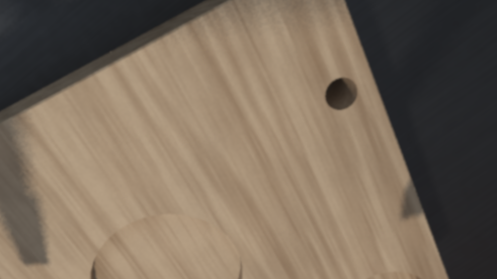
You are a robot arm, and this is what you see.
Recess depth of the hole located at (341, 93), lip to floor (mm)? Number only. 17
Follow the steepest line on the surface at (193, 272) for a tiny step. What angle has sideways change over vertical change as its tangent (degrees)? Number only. 90
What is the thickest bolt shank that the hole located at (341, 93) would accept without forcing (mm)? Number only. 9
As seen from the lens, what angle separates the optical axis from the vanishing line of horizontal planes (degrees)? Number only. 67
